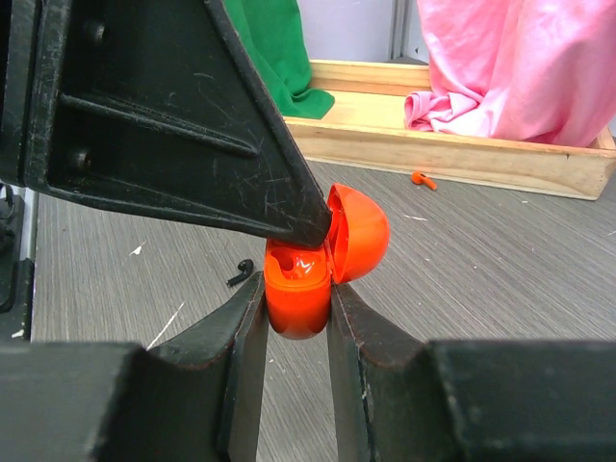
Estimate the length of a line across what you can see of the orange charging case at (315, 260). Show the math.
Physical size: about 4.7 cm
Opposite edges: (268, 316), (368, 198)
Size in pixels = sqrt((368 - 268)^2 + (316 - 198)^2) = 155 px
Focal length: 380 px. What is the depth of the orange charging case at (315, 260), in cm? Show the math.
Depth = focal length * physical size / size in pixels = 380 * 4.7 / 155 = 11.5 cm
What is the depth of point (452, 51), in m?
0.522
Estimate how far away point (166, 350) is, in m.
0.072
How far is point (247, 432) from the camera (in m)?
0.093
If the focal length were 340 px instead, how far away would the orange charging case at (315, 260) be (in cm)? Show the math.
Depth = focal length * physical size / size in pixels = 340 * 4.7 / 155 = 10.3 cm
